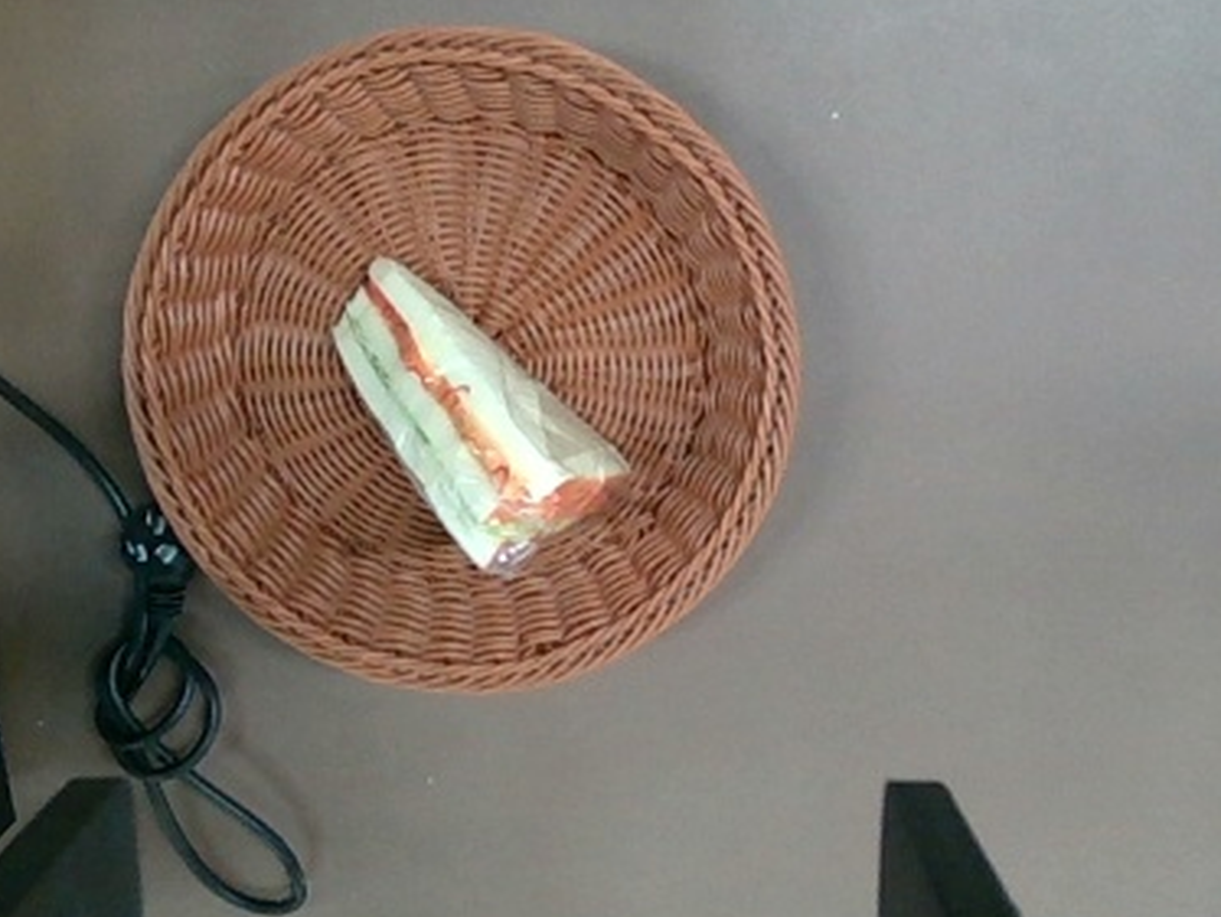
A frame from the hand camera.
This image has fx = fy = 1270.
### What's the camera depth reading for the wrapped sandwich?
19.5 inches.

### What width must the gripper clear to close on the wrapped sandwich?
2.4 inches.

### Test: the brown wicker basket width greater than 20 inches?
No.

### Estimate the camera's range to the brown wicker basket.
22.6 inches.

